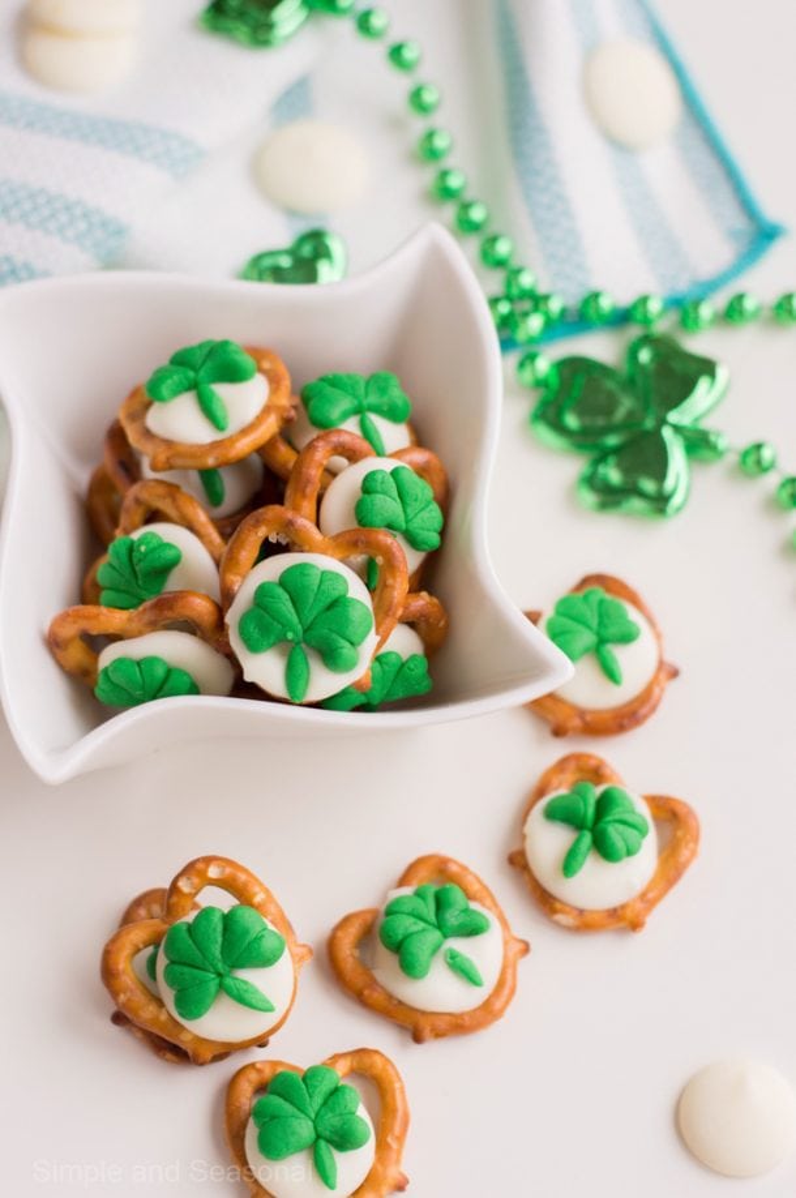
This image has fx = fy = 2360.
The width of the white chocolate disc at (281, 653) is 3 cm.
In reality, the green plastic shamrock at (633, 424) is 4 cm wide.
The vector from the white chocolate disc at (281, 653) to the green plastic shamrock at (633, 424) has a length of 11 cm.
